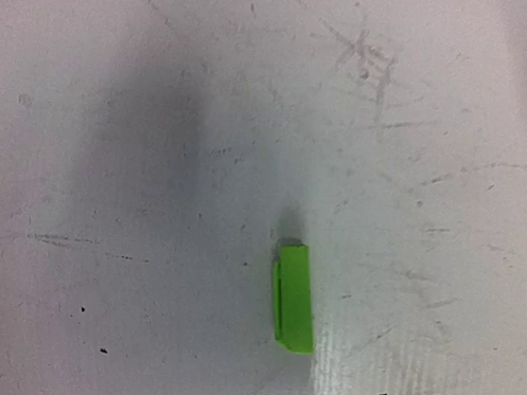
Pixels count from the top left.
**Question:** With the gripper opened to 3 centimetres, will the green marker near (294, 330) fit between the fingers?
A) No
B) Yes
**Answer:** B

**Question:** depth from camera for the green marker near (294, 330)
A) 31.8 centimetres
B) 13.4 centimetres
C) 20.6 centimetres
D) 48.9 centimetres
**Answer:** B

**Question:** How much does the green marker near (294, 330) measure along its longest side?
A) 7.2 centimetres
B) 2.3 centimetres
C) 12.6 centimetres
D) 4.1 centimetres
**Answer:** D

